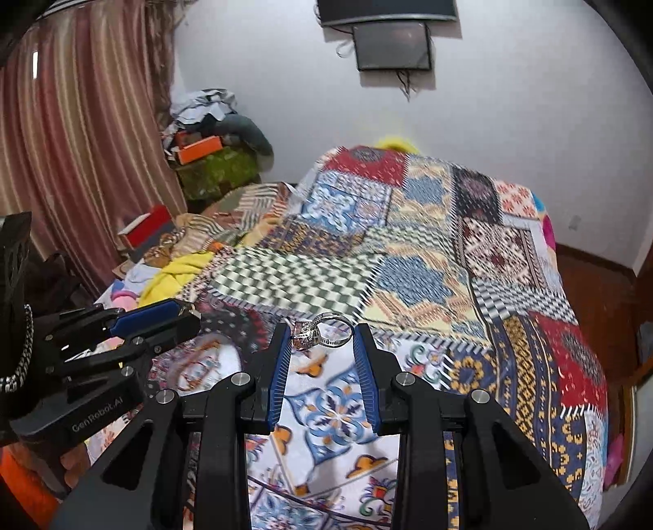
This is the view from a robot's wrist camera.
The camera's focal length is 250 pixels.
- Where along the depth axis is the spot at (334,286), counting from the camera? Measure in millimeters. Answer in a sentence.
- The spot at (334,286) lies at roughly 342 millimeters from the camera.
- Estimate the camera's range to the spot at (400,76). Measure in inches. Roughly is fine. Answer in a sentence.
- The z-distance from the camera to the spot at (400,76) is 39 inches.
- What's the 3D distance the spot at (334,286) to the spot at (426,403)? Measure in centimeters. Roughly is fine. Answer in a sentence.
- Measured in 3D, the distance from the spot at (334,286) to the spot at (426,403) is 28 centimeters.
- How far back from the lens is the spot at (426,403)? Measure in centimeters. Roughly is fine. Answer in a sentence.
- From the viewpoint of this photo, the spot at (426,403) is 6 centimeters away.
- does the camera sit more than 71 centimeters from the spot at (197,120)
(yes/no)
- Yes
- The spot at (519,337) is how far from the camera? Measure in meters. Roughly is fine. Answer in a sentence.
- The range from the camera to the spot at (519,337) is 0.22 meters.
